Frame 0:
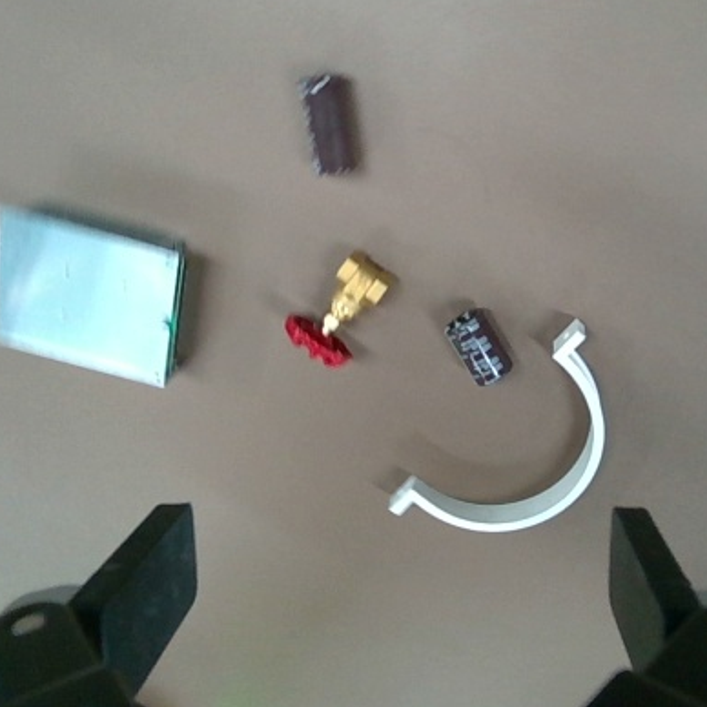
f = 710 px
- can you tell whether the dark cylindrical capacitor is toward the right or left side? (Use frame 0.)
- Right
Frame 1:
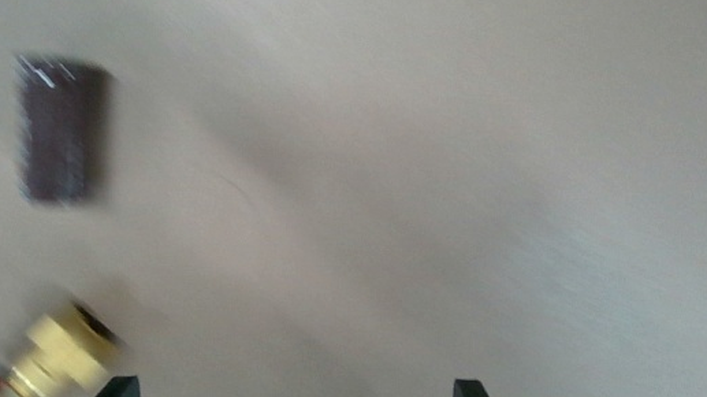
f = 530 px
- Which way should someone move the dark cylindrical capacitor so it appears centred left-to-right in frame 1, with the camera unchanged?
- Right
